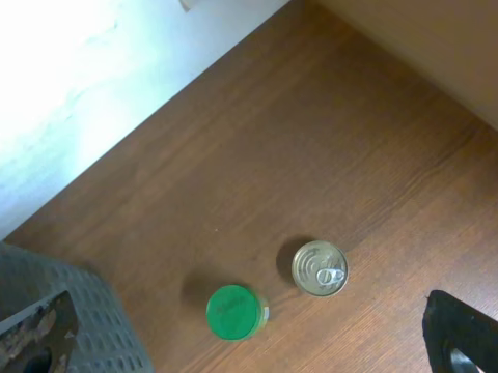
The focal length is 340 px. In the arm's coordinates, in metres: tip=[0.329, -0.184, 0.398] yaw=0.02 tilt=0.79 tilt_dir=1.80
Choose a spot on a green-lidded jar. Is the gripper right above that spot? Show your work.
Green-lidded jar: pixel (238, 309)
Where the gripper would land: (311, 304)
Gap right in the picture ≈ -0.086 m
Gap up in the picture ≈ -0.005 m
Picture right, in the arm's axes = (cos(yaw), sin(yaw)) = (cos(0.02), sin(0.02)) = (1.000, 0.020)
Picture up, in the arm's axes = (-sin(yaw), cos(yaw)) = (-0.020, 1.000)
Move = gap right * picture right + gap up * picture up = -0.086 * (1.000, 0.020) + (-0.005) * (-0.020, 1.000) = (-0.086, -0.007) m
New position = tip + move = (0.329, -0.184) + (-0.086, -0.007) = (0.243, -0.191) m
Distance to move = sqrt((-0.086)^2 + (-0.007)^2) = 0.086 m
Lined up (within 0.02 m)? 0.086 >= 0.02, so no
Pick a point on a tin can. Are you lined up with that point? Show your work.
Tin can: pixel (319, 260)
Where the gripper would land: (311, 304)
Gap right in the picture ≈ 0.014 m
Gap up in the picture ≈ 0.058 m
Picture right, in the arm's axes = (cos(yaw), sin(yaw)) = (cos(0.02), sin(0.02)) = (1.000, 0.020)
Picture up, in the arm's axes = (-sin(yaw), cos(yaw)) = (-0.020, 1.000)
Move = gap right * picture right + gap up * picture up = 0.014 * (1.000, 0.020) + 0.058 * (-0.020, 1.000) = (0.013, 0.058) m
New position = tip + move = (0.329, -0.184) + (0.013, 0.058) = (0.342, -0.126) m
Distance to move = sqrt(0.013^2 + 0.058^2) = 0.059 m
Lined up (within 0.02 m)? 0.059 >= 0.02, so no
